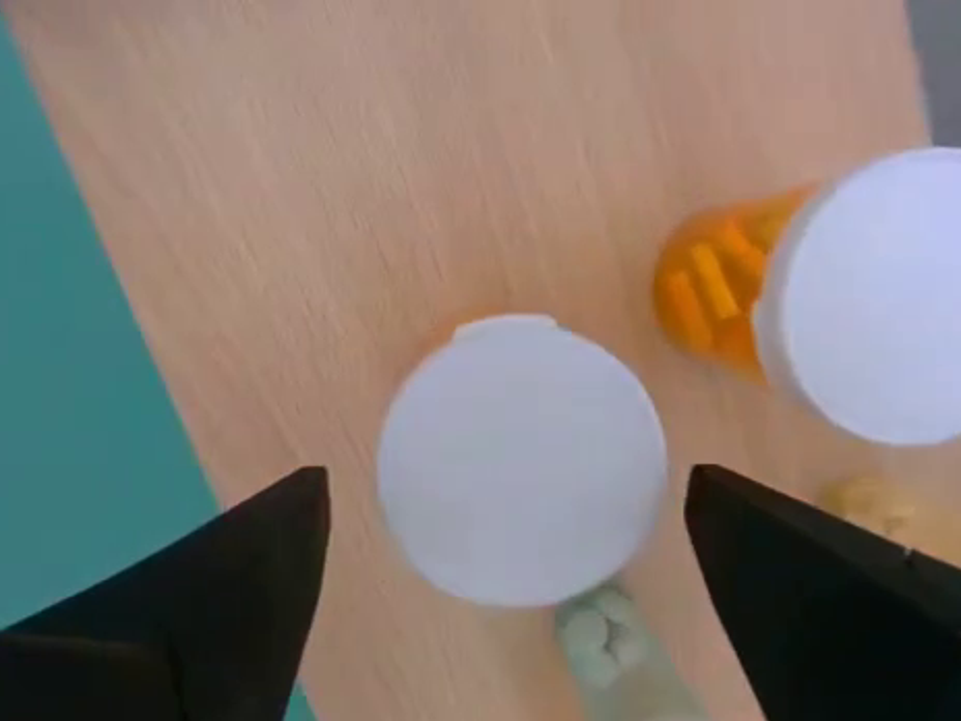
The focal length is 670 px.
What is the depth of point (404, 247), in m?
0.159
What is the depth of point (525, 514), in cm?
9.7
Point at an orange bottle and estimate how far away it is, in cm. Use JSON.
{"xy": [914, 291], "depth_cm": 9.8}
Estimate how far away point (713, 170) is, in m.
0.157
